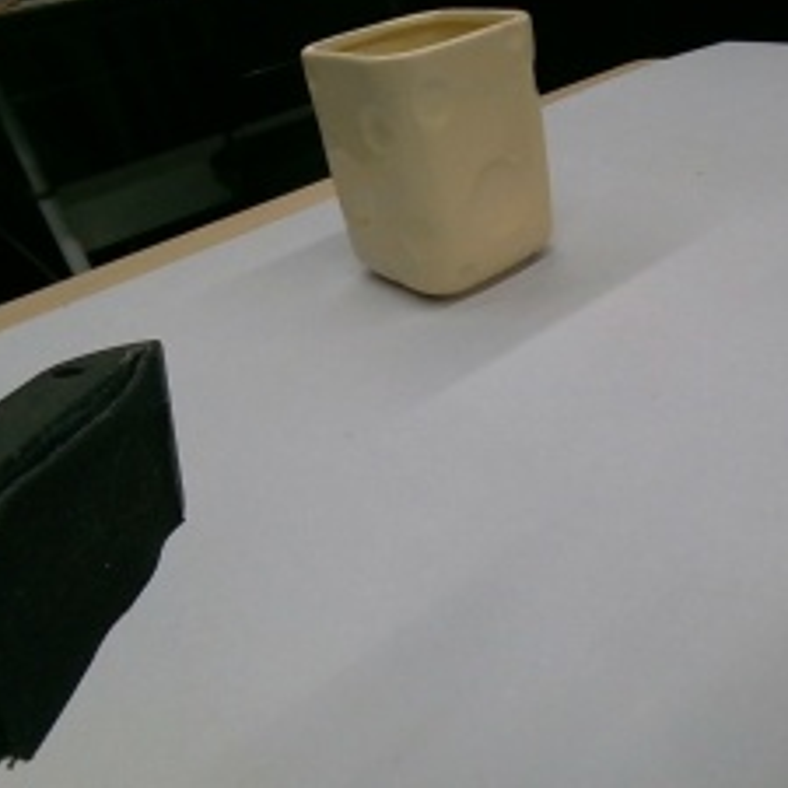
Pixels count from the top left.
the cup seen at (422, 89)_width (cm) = 9.7
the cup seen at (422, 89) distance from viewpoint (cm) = 29.6
